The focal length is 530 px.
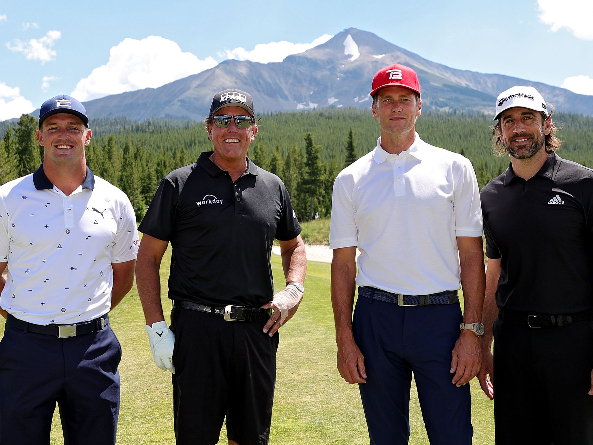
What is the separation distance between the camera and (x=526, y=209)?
368 centimetres

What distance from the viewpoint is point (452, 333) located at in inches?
137

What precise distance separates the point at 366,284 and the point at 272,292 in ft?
2.33

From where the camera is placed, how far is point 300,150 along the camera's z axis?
230ft

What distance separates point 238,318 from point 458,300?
58.5 inches

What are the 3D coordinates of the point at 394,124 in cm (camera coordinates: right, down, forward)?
(68, -68, 368)

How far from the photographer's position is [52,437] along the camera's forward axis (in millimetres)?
5029

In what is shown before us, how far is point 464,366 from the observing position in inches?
132

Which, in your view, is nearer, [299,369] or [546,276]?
[546,276]

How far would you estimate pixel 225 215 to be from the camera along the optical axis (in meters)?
3.70

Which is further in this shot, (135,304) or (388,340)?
(135,304)

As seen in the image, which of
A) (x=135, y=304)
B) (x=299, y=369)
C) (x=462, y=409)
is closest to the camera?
(x=462, y=409)

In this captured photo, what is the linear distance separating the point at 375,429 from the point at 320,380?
136 inches

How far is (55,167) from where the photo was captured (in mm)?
3668

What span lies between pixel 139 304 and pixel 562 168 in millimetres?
11093

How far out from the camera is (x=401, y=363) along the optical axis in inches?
141

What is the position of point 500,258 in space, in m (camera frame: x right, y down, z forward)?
(1.55, 0.27, 4.03)

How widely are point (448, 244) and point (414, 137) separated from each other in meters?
0.80

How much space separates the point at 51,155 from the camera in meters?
3.64

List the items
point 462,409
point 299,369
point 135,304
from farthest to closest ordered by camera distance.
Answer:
point 135,304 → point 299,369 → point 462,409

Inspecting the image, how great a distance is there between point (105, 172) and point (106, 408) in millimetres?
59480

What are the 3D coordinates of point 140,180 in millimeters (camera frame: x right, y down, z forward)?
(-19619, -5292, 67119)
